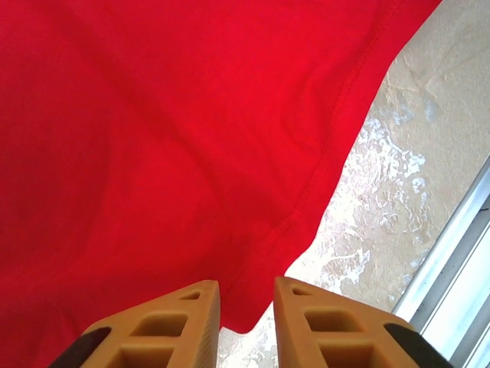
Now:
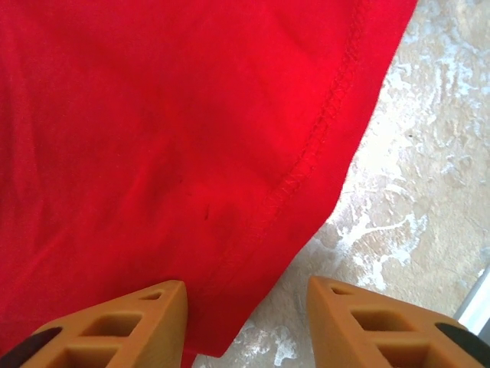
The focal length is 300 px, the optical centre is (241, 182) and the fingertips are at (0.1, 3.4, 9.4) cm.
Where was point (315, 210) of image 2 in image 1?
[300, 242]
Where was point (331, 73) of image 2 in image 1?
[312, 159]
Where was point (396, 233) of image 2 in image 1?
[350, 261]
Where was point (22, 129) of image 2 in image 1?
[115, 172]
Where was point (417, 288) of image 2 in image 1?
[363, 299]
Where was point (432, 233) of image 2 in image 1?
[373, 263]
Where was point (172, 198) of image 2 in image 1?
[209, 227]
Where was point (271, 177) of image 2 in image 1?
[274, 219]
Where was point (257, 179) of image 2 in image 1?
[265, 219]
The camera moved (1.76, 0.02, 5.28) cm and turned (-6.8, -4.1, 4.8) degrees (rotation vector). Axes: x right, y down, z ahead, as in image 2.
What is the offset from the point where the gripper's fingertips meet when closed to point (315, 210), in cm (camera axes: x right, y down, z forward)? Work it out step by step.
Match in image 1: (300, 242)
Lens distortion: small, but the point shifts too little to triangulate reliably
Estimated depth ≈ 9.8 cm
Right of the camera = (x − centre x) × depth ÷ focal length = (315 − 241) × 9.8 ÷ 300 = 2.4 cm
Down from the camera = (y − centre y) × depth ÷ focal length = (210 − 182) × 9.8 ÷ 300 = 0.9 cm
Offset = (right, down, depth) − fingertips = (2.4, 0.9, 9.8) − (0.1, 3.4, 9.4) = (2.3, -2.5, 0.4) cm
Between the fingers? no
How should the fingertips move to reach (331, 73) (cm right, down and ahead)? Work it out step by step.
Match in image 1: (312, 159)
Lens distortion: small
Without the rotation = (312, 159) rotated by (6.8, 4.1, -4.8) degrees = (333, 115)
Shift in y = 115 − 73 = 42 px
Pixels from centre = 115 − 182 = -67 px
Depth = (focal length × move down − pixels from centre × move ahead) ÷ shift = (300 × 0.02 − (-67) × 5.28) ÷ 42 = (6 − (-353.76)) ÷ 42 = 359.76 ÷ 42 = 8.6 cm
Right of the camera = (x − centre x) × depth ÷ focal length = (331 − 241) × 8.6 ÷ 300 = 2.6 cm
Down from the camera = (y − centre y) × depth ÷ focal length = (73 − 182) × 8.6 ÷ 300 = -3.1 cm
Offset = (right, down, depth) − fingertips = (2.6, -3.1, 8.6) − (0.1, 3.4, 9.4) = (2.5, -6.5, -0.8) cm
Between the fingers? no
